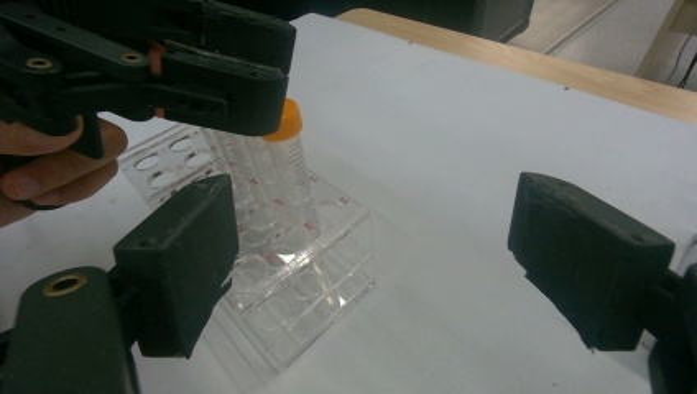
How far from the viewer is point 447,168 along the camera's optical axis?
299mm

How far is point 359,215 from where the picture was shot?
0.179 m

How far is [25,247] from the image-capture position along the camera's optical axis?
10.80 inches

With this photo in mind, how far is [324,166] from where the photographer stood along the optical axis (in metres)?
0.315

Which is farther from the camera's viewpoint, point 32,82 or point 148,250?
point 32,82

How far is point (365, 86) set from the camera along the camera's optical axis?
0.402 m

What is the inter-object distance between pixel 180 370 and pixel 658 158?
1.243ft

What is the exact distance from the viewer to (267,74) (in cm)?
12.2

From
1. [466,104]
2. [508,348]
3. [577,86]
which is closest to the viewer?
[508,348]

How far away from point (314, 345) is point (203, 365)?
0.065 metres

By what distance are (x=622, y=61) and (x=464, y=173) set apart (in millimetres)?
1948

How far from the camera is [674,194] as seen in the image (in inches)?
10.21

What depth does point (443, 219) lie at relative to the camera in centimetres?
26.3

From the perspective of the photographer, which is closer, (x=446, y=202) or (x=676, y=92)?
(x=446, y=202)

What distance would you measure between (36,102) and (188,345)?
0.082 metres

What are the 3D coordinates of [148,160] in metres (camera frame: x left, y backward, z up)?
(0.129, -0.230, 0.024)

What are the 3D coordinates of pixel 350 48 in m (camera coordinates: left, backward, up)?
(-0.004, -0.470, 0.195)
